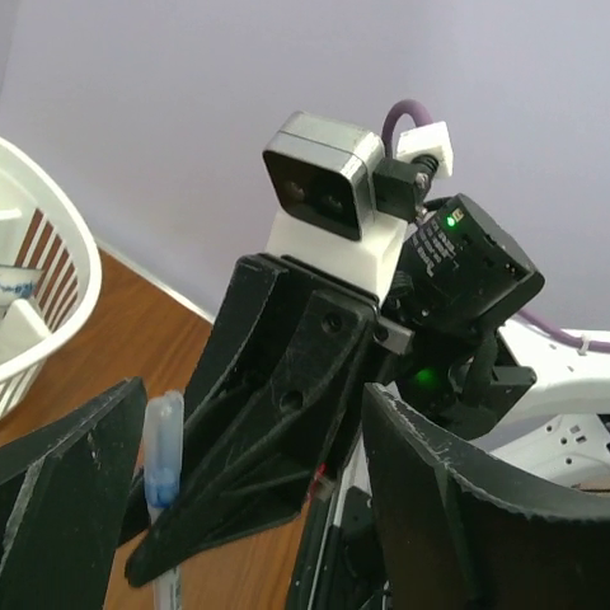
Current distance from fingertips to the pen?
Answer:
2.8 centimetres.
I need to line up with the white plug. How far sideways?
Answer:
6.6 centimetres to the right.
How much does the wrist need to advance for the fingertips to be even with the white plug?
Answer:
9.0 centimetres.
